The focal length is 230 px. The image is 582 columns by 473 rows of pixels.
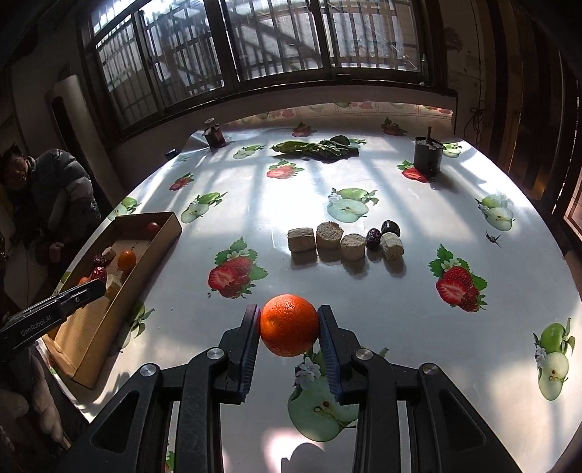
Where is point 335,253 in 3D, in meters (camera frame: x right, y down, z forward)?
(0.052, 0.019, 0.260)

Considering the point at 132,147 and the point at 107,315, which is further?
the point at 132,147

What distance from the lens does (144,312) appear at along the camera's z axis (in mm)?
234

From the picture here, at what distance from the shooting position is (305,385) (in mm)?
157

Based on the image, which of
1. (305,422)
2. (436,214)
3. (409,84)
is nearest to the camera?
(305,422)

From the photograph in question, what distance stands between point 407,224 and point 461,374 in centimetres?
20.2

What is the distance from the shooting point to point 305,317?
104 mm

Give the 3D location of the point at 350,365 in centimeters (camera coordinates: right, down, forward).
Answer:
(2.2, 4.6, 6.9)

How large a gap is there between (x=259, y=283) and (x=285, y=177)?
23.8 centimetres

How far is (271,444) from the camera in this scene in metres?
0.120

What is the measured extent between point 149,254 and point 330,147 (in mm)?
391

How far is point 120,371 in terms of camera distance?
0.172 meters

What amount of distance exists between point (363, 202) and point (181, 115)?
1.502 meters

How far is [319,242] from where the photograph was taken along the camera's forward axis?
260 millimetres

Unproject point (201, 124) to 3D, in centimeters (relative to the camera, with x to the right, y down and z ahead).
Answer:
(-59.2, -76.5, 130.5)

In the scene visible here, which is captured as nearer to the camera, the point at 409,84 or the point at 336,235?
the point at 336,235

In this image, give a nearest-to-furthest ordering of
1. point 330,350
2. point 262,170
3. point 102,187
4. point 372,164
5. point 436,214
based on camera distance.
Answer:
point 330,350 → point 436,214 → point 372,164 → point 262,170 → point 102,187

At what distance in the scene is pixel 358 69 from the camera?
101.5cm

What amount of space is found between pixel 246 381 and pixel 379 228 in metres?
0.255

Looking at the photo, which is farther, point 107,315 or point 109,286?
point 109,286

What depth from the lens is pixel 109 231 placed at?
367mm

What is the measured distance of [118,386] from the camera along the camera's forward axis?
0.514 ft

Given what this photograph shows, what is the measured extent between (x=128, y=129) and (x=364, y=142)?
2.078m
